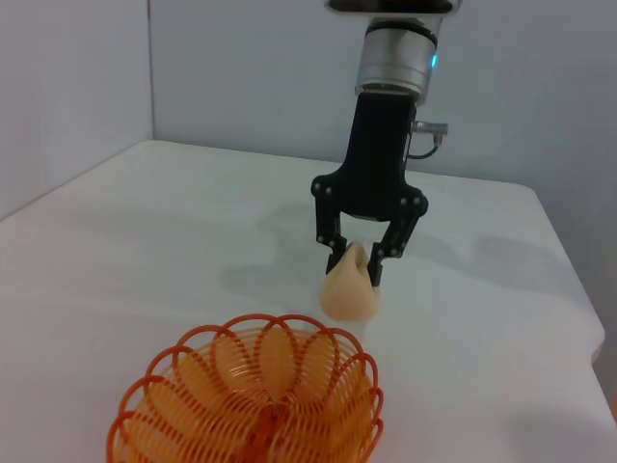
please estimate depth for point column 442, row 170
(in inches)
34.0
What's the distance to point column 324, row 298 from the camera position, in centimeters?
44.4
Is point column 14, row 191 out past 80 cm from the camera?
Nope.
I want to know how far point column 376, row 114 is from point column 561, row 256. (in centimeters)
33.9
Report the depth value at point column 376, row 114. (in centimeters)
41.7
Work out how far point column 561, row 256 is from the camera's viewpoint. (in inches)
25.3
